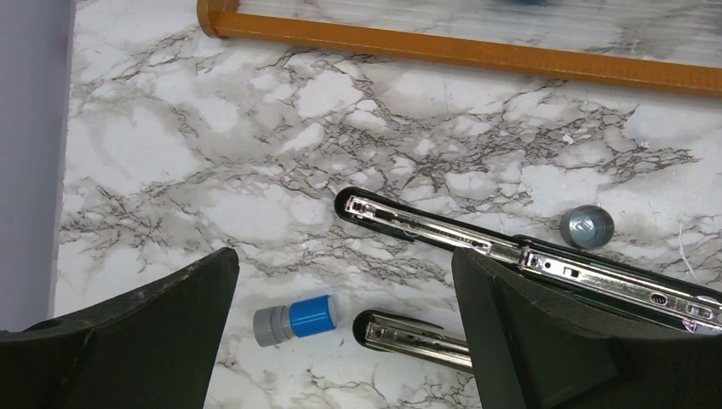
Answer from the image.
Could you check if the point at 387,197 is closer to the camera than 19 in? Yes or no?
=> Yes
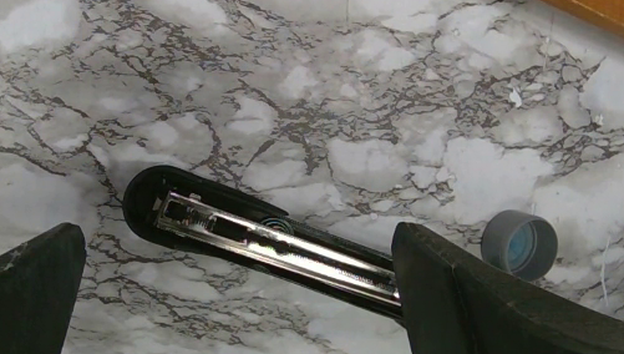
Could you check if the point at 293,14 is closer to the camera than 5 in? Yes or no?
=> No
